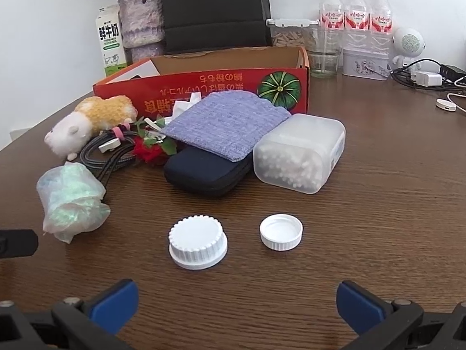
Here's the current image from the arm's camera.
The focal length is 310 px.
1. After rotating the frame by 180°, which direction from the larger ridged white cap near (197, 240), left or right, would you look to find the small white bottle cap near (282, 231)?
Left
2. In a frame centered on the larger ridged white cap near (197, 240) with image x pointing right, is the x coordinate of the small white bottle cap near (282, 231) negative or positive?
Positive
